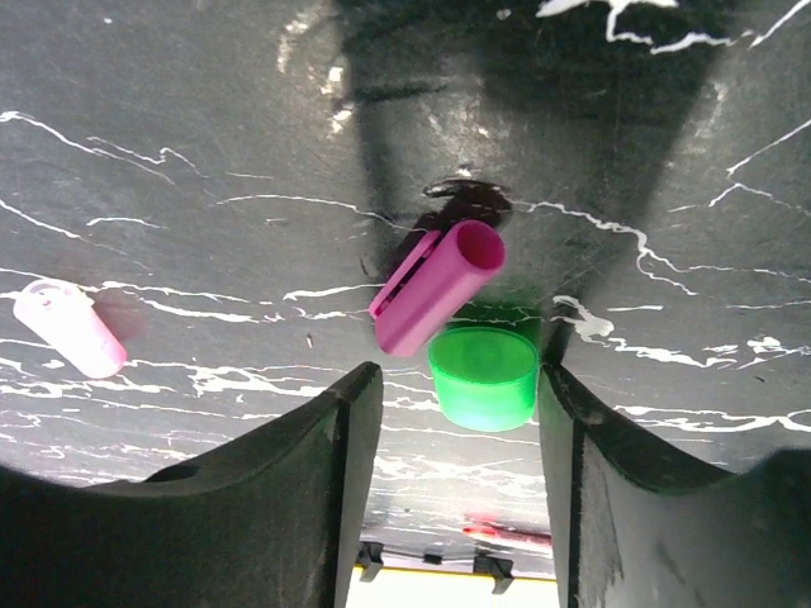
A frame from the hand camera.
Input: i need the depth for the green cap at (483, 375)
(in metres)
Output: 0.127 m
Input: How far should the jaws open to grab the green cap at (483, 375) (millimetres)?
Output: 25 mm
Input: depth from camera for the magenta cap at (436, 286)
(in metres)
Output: 0.099 m
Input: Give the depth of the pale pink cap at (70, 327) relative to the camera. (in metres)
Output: 0.138 m
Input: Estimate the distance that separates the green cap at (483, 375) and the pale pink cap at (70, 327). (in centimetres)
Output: 10.6 cm
